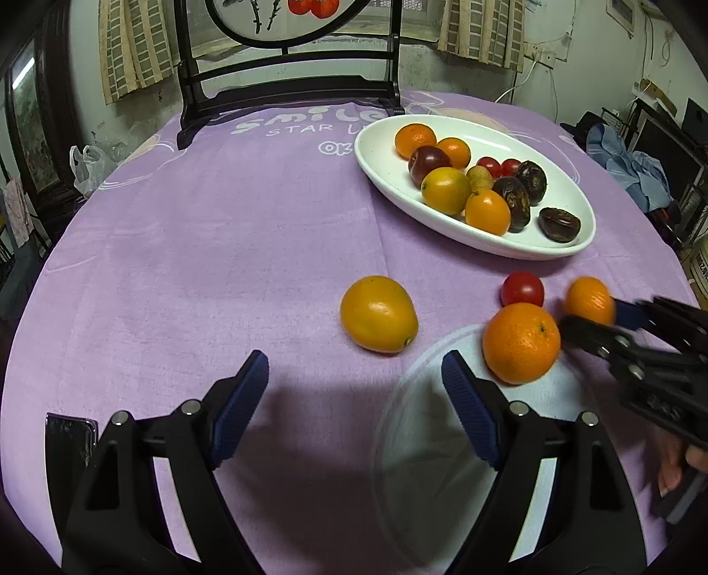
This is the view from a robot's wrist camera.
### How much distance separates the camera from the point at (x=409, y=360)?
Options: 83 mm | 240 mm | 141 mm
141 mm

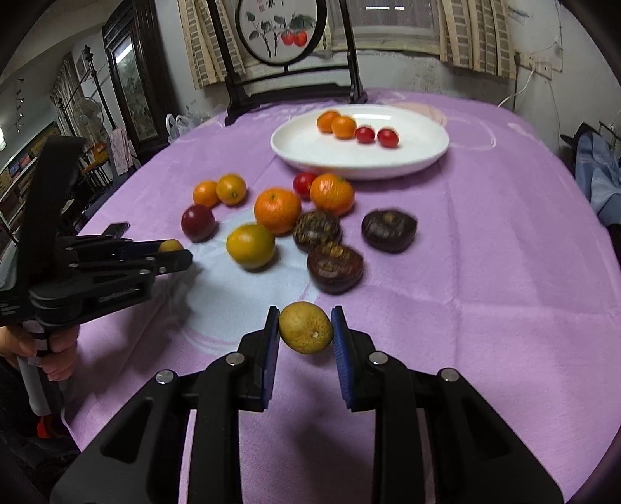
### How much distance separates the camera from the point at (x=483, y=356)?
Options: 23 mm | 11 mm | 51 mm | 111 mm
111 mm

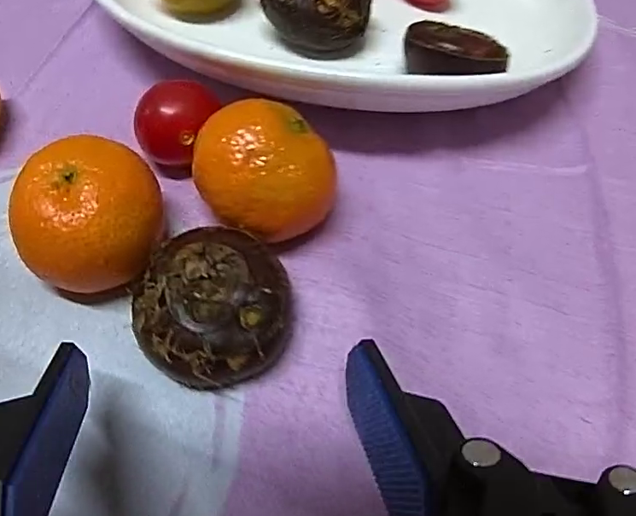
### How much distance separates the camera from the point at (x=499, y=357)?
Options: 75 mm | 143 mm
143 mm

